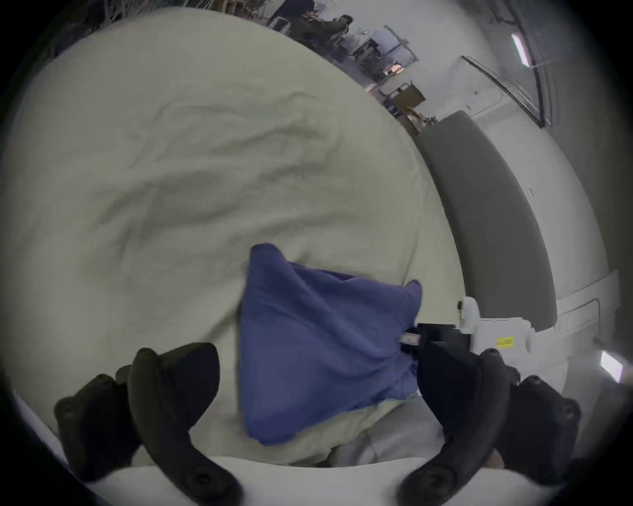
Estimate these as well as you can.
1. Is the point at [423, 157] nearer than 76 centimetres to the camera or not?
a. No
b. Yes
a. No
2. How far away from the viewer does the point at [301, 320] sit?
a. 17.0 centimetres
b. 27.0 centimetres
a. 17.0 centimetres
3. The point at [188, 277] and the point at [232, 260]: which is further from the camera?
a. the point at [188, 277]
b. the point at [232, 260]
b. the point at [232, 260]
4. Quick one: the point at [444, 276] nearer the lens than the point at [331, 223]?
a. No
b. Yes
a. No
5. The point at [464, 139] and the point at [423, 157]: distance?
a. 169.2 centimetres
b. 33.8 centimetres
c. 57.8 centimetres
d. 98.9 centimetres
b. 33.8 centimetres
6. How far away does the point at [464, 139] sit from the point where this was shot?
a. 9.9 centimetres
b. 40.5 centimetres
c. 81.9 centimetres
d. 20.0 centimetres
c. 81.9 centimetres
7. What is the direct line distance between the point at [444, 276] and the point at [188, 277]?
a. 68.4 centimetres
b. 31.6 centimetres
a. 68.4 centimetres
